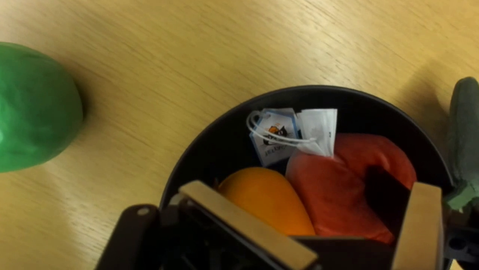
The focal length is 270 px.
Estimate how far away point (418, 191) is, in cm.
11.3
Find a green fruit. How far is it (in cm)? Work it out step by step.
Pixel: (40, 102)
Endpoints: (41, 53), (41, 163)
Span in pixels = 163 − 53 = 110 px
Actual span ≈ 6.5 cm
Distance = focal length × actual span ÷ span in pixels = 270 × 6.5 ÷ 110 = 16.0 cm
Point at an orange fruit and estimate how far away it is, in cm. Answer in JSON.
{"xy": [268, 199], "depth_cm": 14.7}
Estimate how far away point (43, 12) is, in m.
0.191
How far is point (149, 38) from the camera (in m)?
0.196
